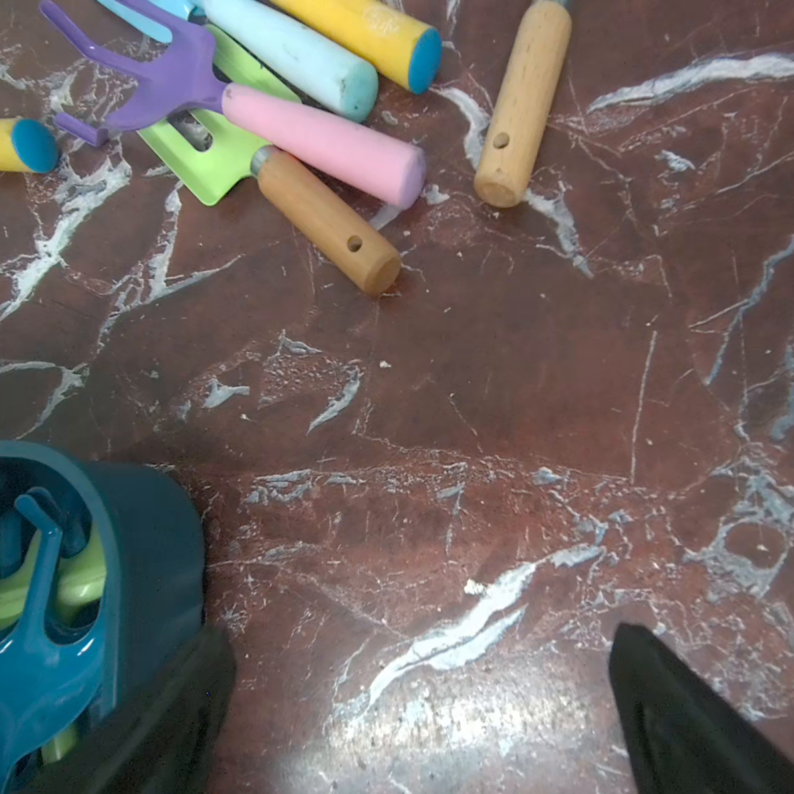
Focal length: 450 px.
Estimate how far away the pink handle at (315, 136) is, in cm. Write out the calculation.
Actual size ~ 10.7 cm
Edge pixels: (222, 97), (423, 183)
Apparent size = sqrt((423 - 222)**2 + (183 - 97)**2) = 219 px
Depth = focal length * actual size / apparent size = 450 * 10.7 / 219 = 22.0 cm
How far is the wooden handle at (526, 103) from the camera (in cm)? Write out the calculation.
Actual size ~ 2.2 cm
Edge pixels: (499, 95), (549, 110)
Apparent size = sqrt((549 - 499)**2 + (110 - 95)**2) = 52 px
Depth = focal length * actual size / apparent size = 450 * 2.2 / 52 = 19.0 cm
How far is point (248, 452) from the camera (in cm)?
22.1
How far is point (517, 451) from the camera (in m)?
0.198
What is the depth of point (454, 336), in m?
0.209
